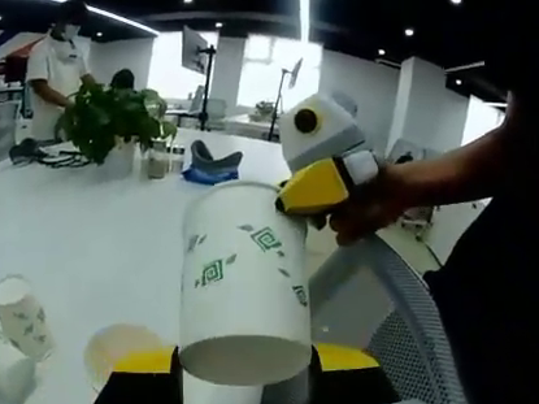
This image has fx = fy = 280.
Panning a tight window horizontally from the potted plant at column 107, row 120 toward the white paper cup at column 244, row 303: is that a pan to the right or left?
right
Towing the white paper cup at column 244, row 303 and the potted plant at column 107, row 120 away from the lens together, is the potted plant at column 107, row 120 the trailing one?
no
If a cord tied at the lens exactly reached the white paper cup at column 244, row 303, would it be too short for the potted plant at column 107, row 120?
yes
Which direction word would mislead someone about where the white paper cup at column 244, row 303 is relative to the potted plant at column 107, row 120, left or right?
left
